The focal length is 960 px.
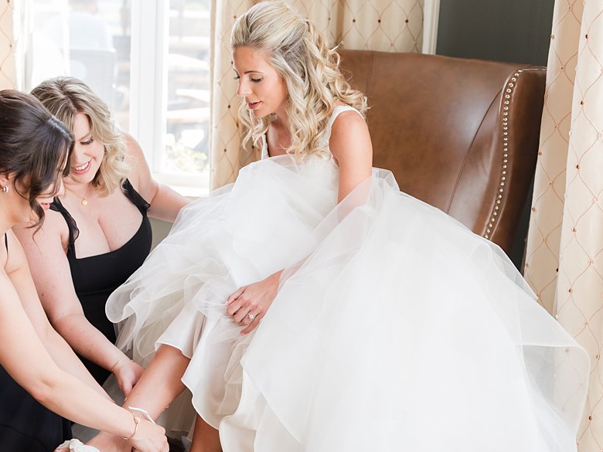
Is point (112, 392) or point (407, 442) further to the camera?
point (112, 392)

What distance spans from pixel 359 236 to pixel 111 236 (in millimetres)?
692

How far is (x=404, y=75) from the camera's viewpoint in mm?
2773

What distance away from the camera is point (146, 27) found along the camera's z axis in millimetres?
3484

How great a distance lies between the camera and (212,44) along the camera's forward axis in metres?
3.13

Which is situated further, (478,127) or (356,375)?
(478,127)

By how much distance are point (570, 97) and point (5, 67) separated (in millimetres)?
1856

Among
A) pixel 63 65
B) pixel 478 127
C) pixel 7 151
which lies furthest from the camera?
pixel 63 65

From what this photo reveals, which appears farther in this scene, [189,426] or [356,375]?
[189,426]

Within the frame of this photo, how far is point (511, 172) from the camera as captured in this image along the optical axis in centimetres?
257

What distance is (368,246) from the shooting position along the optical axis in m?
2.11

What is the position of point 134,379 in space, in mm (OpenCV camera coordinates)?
(-386, 355, 2193)

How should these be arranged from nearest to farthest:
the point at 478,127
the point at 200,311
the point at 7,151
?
the point at 7,151 < the point at 200,311 < the point at 478,127

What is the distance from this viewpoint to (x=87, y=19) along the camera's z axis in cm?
352

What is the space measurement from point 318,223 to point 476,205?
0.46 metres

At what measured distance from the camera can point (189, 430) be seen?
7.99 feet

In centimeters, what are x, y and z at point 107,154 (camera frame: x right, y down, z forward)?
(-49, -18, 237)

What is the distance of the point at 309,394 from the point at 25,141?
748 mm

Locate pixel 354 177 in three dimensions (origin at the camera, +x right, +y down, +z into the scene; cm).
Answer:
(13, -12, 235)

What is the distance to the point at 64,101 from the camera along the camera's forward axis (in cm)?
223

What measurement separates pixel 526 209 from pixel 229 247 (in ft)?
3.99

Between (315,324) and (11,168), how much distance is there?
0.69m

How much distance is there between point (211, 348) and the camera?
211cm
